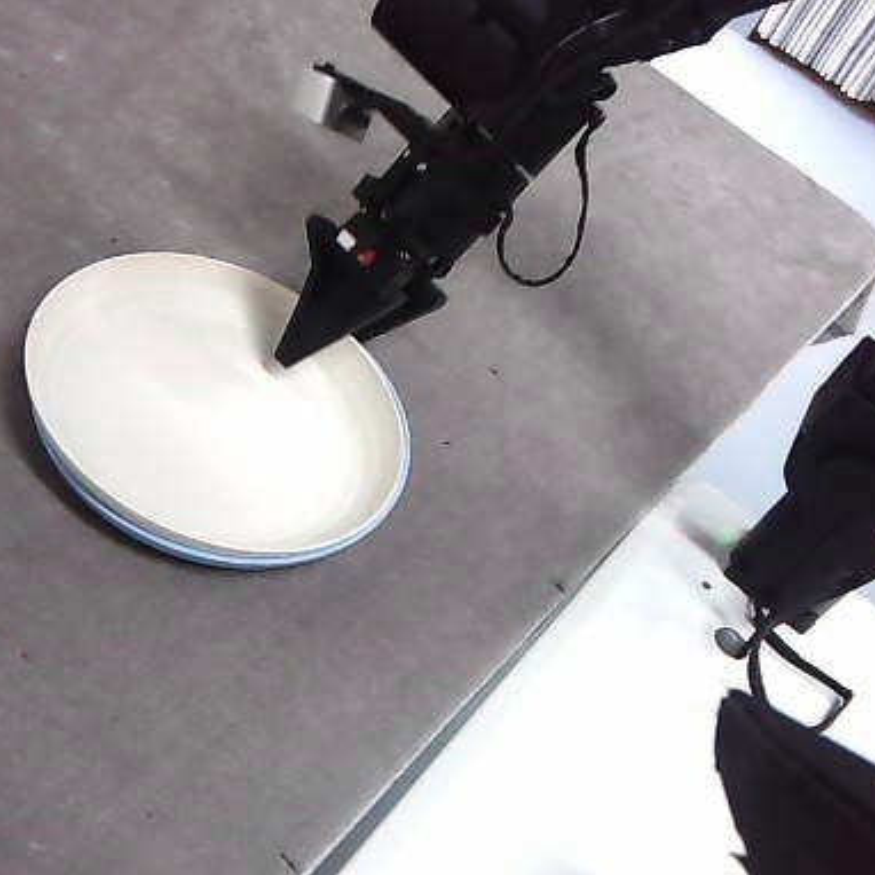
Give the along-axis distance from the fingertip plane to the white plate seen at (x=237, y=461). ~40.4 cm
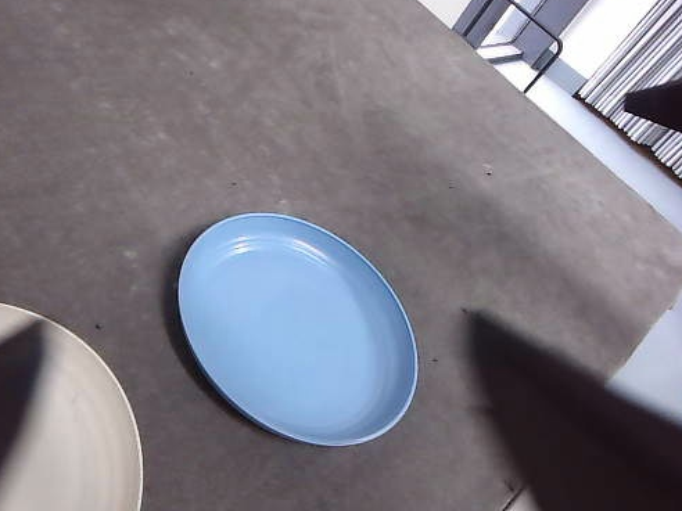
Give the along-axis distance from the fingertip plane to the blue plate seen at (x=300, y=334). ~31.5 cm
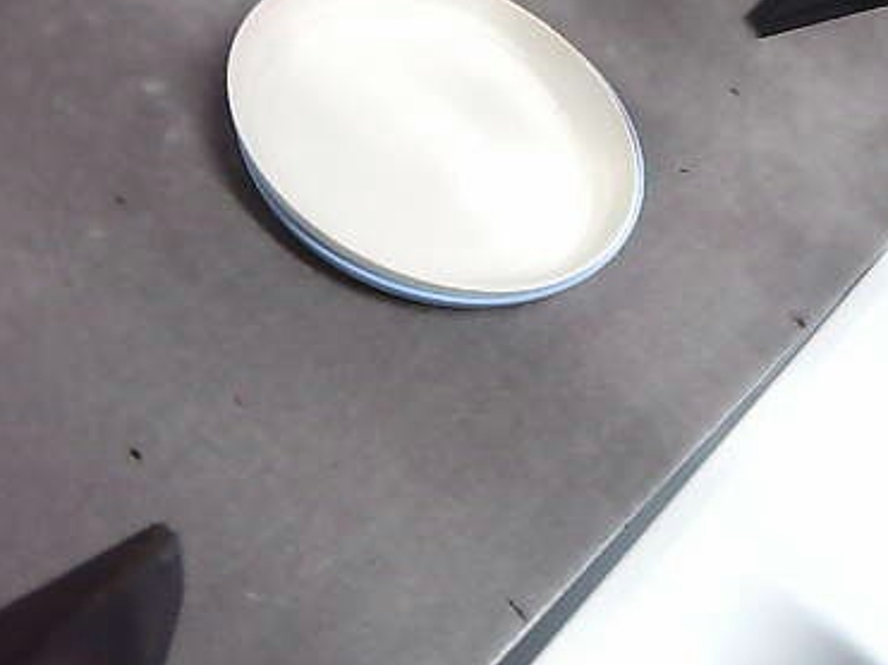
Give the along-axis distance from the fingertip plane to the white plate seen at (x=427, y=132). ~43.4 cm
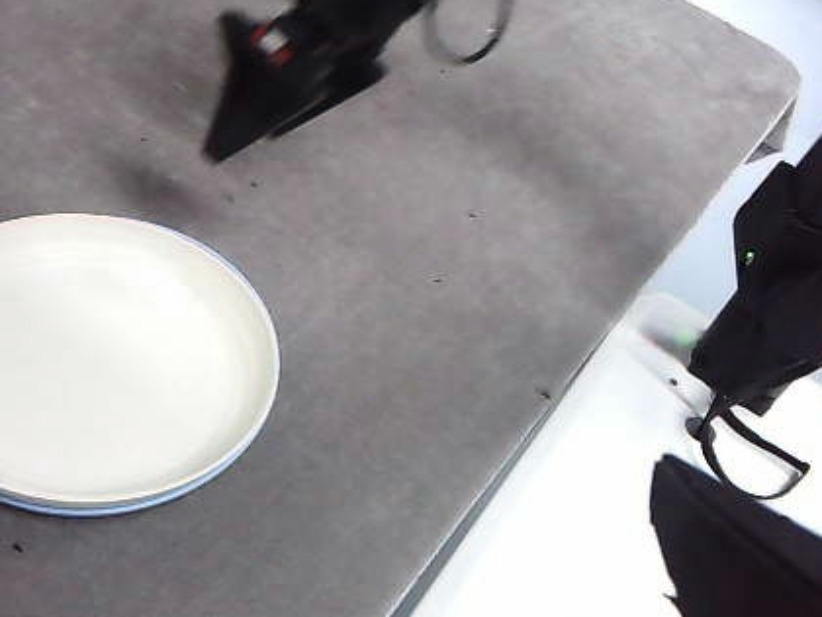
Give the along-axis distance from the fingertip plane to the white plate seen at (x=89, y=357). ~35.1 cm
